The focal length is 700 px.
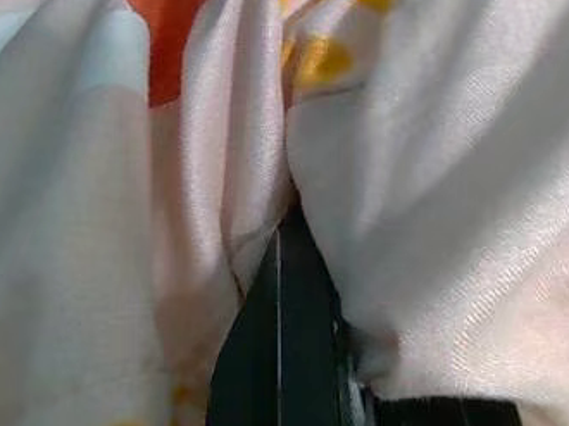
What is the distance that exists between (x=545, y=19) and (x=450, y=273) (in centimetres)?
2.8

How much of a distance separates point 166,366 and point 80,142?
0.035m

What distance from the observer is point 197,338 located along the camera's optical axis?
90 millimetres

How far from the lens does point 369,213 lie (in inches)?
2.97

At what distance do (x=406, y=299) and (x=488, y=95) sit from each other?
22 mm

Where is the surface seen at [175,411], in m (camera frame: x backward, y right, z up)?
(-0.086, -0.013, -0.023)

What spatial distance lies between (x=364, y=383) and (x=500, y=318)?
15mm

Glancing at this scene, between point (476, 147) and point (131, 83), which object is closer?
point (476, 147)

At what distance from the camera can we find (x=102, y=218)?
97 mm

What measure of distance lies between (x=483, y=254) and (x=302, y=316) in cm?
2.0

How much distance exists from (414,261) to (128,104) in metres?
0.056

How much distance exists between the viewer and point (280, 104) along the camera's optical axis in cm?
9.1

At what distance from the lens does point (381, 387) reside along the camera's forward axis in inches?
2.77

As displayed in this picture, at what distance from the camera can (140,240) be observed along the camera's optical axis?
0.098 m

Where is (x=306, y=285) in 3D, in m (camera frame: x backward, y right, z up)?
(-0.078, 0.002, -0.008)

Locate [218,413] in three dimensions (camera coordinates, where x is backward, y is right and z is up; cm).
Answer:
(-7.2, -0.7, -1.9)

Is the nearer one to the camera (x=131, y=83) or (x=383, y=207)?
(x=383, y=207)

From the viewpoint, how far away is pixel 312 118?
0.088m

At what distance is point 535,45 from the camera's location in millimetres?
70

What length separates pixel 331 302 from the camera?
2.99 inches
